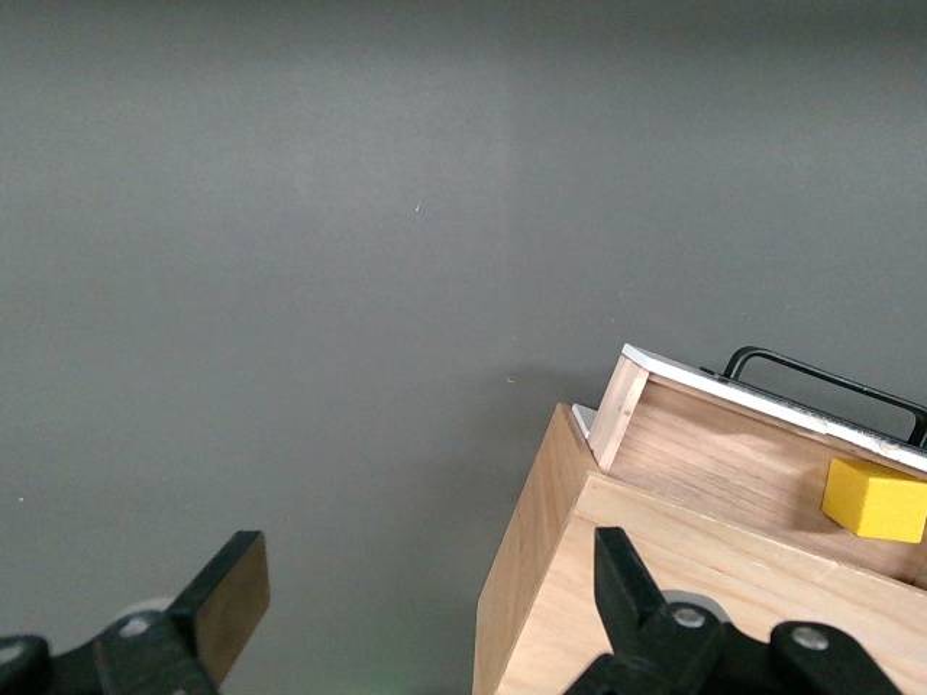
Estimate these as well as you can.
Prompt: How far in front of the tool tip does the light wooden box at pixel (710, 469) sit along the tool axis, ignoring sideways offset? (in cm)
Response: 29.0

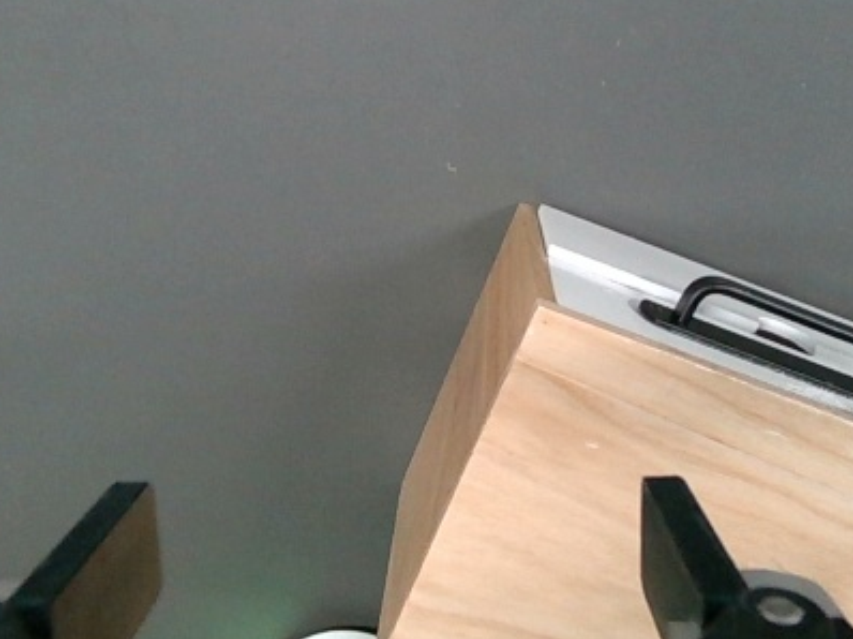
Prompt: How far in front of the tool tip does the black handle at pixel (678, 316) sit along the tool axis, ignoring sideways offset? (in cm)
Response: 30.1

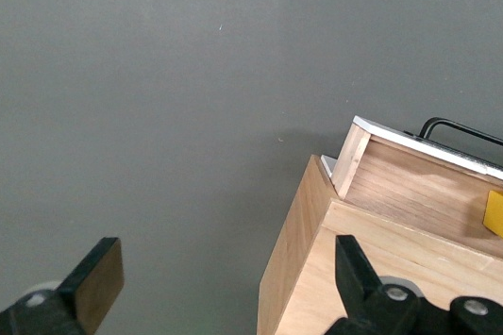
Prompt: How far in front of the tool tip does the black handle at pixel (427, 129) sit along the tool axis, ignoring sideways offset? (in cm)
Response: 36.2

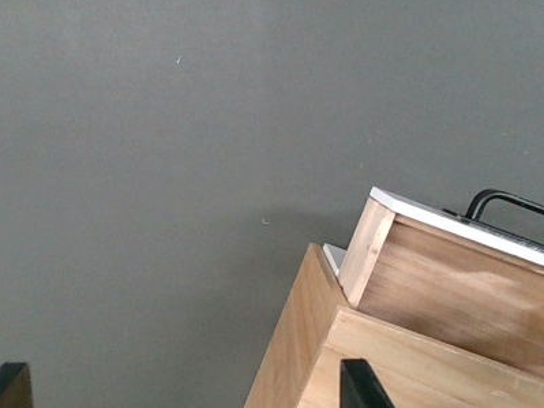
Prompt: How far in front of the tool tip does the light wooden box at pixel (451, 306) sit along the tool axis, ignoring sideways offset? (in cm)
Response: 29.3

